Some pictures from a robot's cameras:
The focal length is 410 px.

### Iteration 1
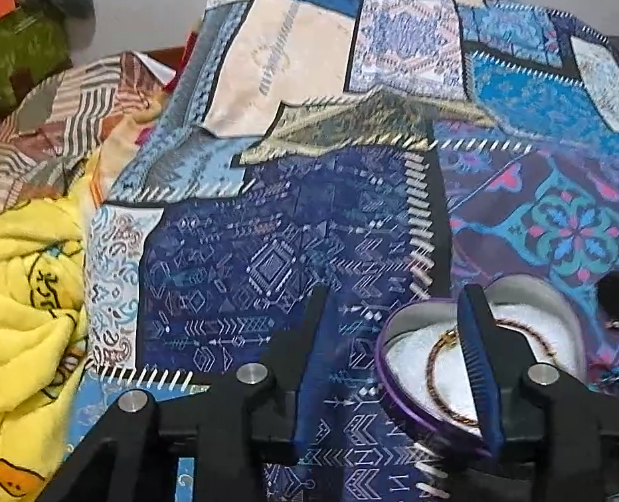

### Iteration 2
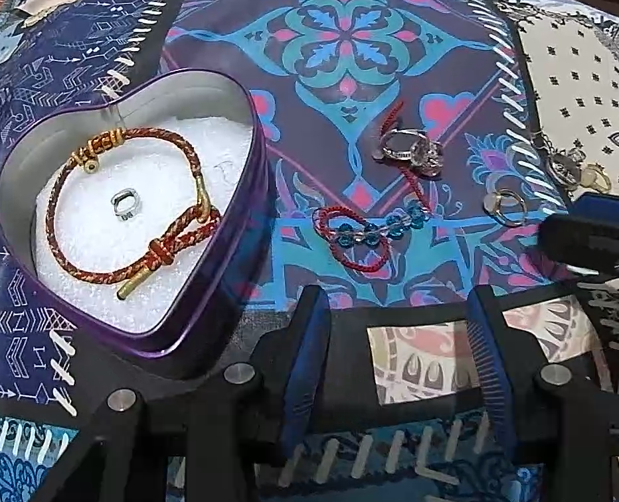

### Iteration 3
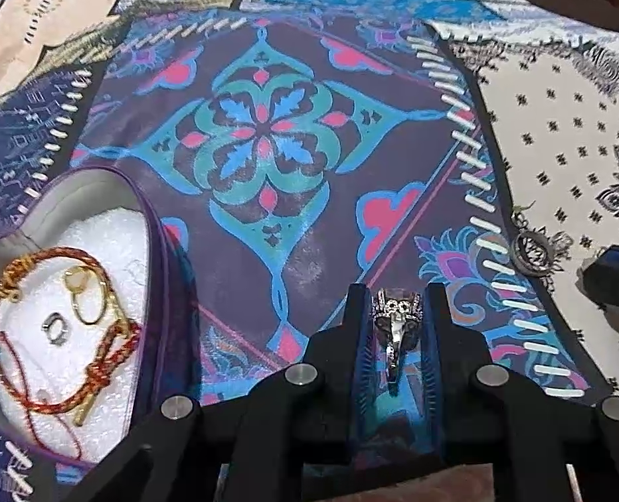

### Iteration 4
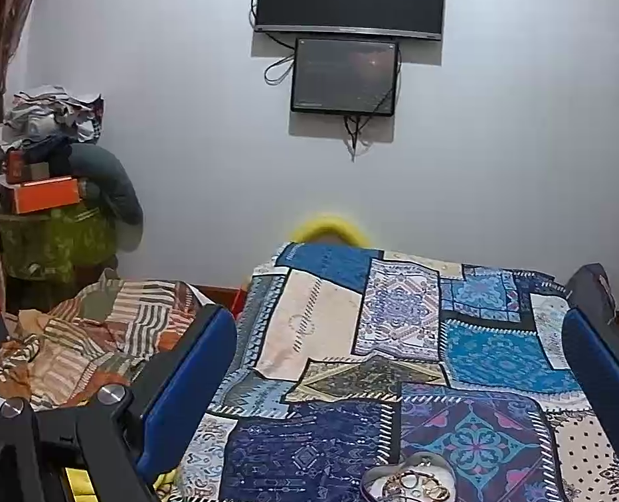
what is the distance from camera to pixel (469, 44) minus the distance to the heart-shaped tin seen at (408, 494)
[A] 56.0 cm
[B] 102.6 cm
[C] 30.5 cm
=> B
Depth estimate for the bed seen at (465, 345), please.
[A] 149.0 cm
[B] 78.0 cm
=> B
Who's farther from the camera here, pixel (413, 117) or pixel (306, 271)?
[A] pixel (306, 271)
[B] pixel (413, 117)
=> B
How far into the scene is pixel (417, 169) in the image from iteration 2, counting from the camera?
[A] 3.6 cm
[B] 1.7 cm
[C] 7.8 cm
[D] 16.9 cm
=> D
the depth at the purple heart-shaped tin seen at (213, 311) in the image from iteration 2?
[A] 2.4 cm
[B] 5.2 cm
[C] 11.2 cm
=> C
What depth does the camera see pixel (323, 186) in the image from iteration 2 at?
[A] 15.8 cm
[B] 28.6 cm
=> A
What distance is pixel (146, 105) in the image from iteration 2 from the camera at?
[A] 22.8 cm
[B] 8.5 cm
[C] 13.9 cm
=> C
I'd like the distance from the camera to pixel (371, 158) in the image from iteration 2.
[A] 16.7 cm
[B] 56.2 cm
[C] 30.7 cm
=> A
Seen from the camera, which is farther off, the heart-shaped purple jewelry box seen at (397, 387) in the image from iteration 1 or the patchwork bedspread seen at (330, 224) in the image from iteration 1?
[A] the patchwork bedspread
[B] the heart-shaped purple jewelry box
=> A
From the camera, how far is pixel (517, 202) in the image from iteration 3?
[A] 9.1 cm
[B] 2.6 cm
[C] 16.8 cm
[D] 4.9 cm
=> C
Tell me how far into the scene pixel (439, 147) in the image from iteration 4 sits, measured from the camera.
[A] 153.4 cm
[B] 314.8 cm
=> A
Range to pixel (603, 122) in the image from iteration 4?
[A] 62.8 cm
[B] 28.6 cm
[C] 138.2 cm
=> C
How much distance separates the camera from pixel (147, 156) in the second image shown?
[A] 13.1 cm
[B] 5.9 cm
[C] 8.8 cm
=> A
